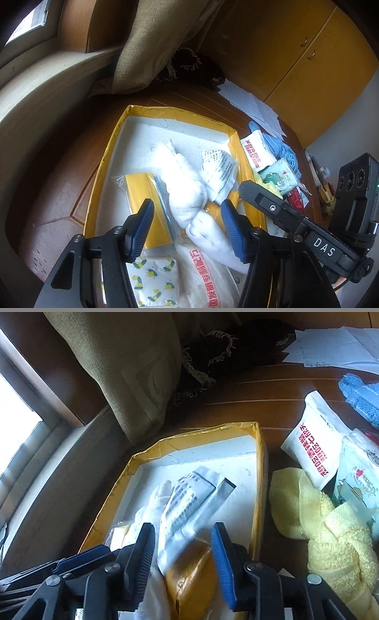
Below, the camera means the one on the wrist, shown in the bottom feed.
The estimated distance from the yellow towel near [329, 542] to the white printed sachet near [184, 513] is 11 centimeters.
The distance of the surface at [78, 323] from the surface at [223, 394] is about 27 centimeters.
Between the yellow towel near [329, 542] and the white printed sachet near [184, 513], the nearer to the camera turns out to be the yellow towel.
